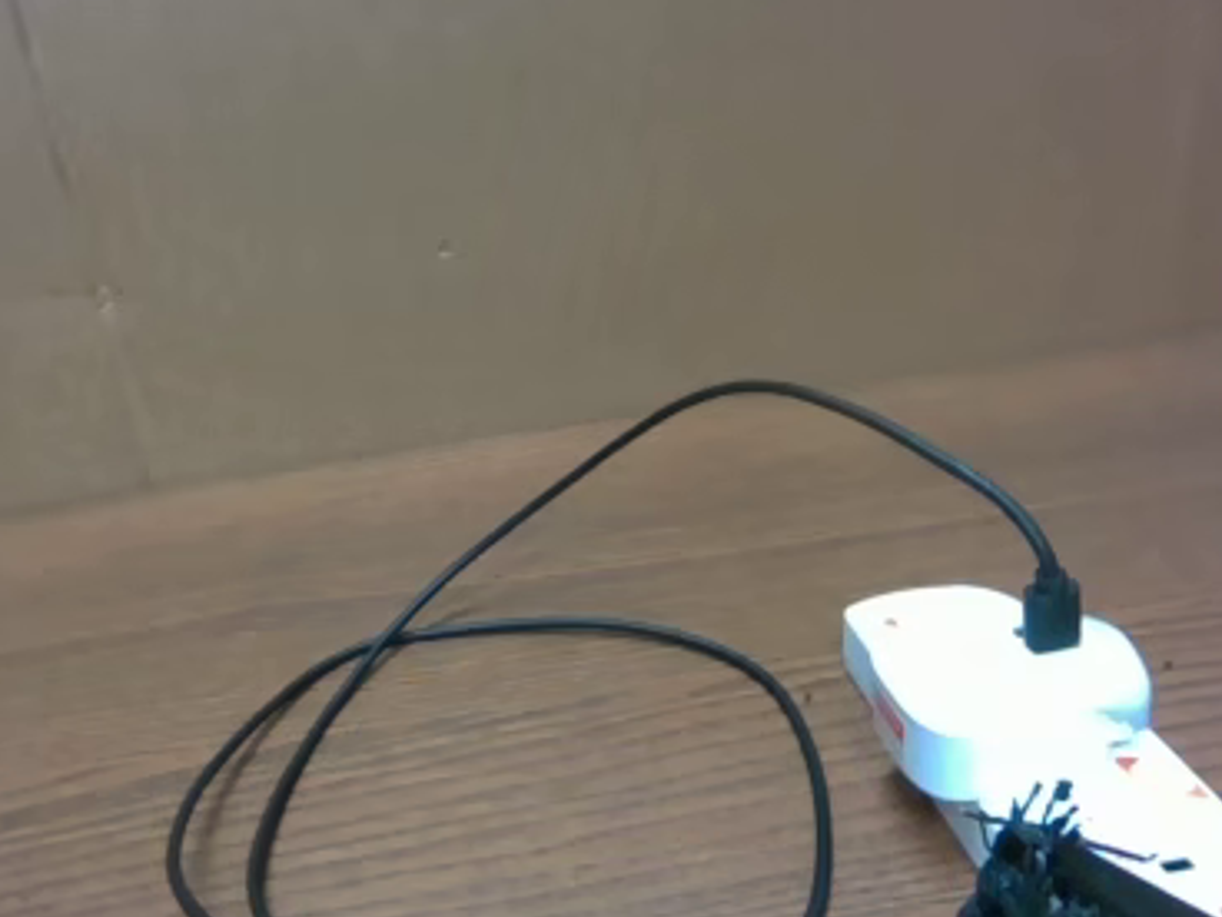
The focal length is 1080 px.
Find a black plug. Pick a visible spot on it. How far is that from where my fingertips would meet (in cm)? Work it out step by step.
Where the fingertips would meet: at (455, 876), depth ≈ 9.5 cm
Black plug: at (1054, 589), depth ≈ 30.0 cm
Ahead = object depth − fingertip depth = 30.0 − 9.5 = 20.5 cm
Right of the fingertips ≈ 16.7 cm
Down from the fingertips ≈ -0.4 cm
Distance = √(ahead² + right² + down²) = √(20.5² + 16.7² + (-0.4)²) = 26.4 cm
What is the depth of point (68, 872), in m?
0.39
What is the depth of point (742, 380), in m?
0.61
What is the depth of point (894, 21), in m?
0.54
